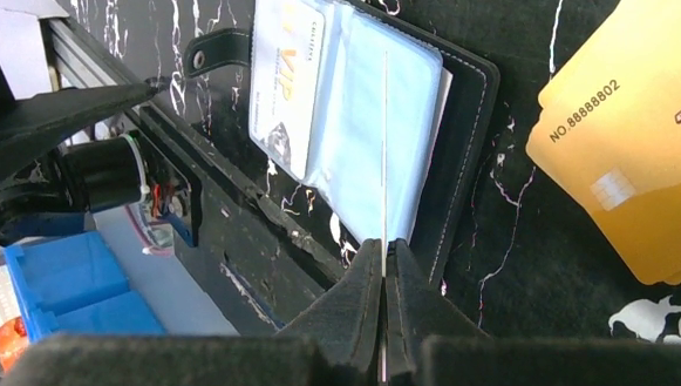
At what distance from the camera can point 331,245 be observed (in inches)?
11.14

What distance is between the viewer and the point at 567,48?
147mm

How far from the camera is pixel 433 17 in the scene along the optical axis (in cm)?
18.5

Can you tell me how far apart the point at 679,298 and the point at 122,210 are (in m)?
0.61

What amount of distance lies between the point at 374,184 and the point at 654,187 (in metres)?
0.12

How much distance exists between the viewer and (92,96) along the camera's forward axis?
274mm

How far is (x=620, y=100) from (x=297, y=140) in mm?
166

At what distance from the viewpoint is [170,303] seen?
0.57 metres

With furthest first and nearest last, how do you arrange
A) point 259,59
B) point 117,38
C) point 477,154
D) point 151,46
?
point 117,38
point 151,46
point 259,59
point 477,154

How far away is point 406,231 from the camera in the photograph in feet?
0.68

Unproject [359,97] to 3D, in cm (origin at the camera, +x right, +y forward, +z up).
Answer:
(0.8, 21.5, 4.0)

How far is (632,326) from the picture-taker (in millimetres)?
154

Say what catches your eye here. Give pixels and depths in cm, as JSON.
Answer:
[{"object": "card", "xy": [286, 73], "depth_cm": 25.2}]

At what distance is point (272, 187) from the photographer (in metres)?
0.32

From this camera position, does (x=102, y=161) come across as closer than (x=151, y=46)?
No

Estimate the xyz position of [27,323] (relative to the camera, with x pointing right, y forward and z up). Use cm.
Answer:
(-35.8, 62.1, -14.9)

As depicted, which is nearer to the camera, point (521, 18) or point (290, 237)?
point (521, 18)

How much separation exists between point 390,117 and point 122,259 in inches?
23.68
